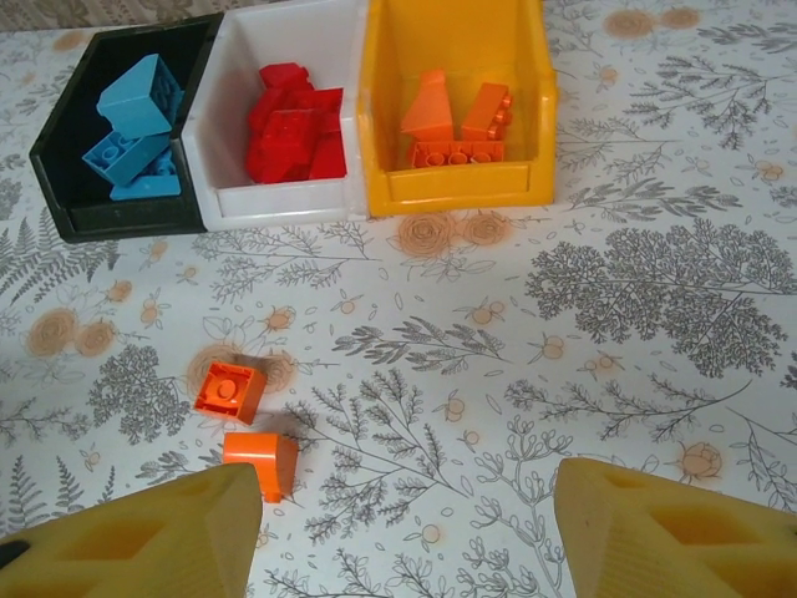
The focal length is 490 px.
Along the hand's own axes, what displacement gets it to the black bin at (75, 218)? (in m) Shift 0.245 metres left, 0.027 metres down and 0.285 metres forward.
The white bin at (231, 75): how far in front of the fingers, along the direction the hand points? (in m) That'd be 0.341 metres.
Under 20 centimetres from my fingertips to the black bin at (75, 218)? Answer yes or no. No
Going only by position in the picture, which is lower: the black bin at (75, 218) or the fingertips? The fingertips are lower in the picture.
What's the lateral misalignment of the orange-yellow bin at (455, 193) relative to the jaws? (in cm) Should be 3.5 centimetres right.
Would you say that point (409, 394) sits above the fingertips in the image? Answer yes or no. Yes.
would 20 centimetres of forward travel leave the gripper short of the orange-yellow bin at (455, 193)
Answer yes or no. Yes
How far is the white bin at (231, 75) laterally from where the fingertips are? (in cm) 13.1 centimetres left, approximately.
